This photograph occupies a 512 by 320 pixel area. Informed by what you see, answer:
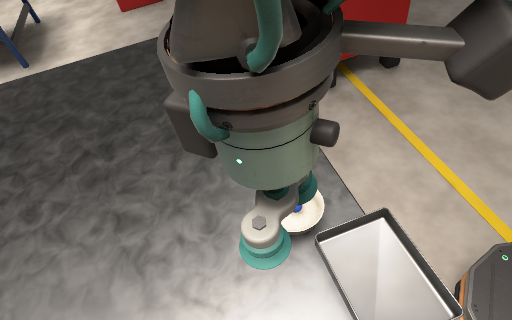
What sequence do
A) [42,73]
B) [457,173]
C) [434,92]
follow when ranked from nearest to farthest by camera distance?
[42,73] < [457,173] < [434,92]

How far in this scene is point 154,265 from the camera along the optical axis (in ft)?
2.280

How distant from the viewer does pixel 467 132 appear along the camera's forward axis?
1.913m

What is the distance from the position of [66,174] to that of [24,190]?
112 millimetres

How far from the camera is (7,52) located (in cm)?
351.7

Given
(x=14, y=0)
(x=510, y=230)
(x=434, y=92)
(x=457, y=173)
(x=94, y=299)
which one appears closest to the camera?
(x=94, y=299)

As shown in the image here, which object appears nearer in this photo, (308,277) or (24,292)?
(308,277)

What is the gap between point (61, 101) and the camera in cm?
115.8

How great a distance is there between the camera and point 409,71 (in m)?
2.350

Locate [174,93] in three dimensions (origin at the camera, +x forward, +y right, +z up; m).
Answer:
(0.164, -0.040, 0.033)

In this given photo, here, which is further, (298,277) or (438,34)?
(298,277)

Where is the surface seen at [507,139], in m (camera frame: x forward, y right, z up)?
(1.840, 1.384, 0.113)

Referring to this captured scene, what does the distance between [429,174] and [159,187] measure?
148.3cm

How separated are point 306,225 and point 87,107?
0.843 metres

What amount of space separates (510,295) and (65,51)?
3851 millimetres

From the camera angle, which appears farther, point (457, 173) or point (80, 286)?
point (457, 173)

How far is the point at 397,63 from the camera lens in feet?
7.779

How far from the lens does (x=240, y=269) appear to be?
662 millimetres

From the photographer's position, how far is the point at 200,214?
763 mm

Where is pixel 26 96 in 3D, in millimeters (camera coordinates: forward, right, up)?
(1214, -833, 230)

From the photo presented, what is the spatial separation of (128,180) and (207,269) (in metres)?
0.345

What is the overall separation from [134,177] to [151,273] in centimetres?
28.2

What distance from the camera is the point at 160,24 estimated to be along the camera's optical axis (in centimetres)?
342.9
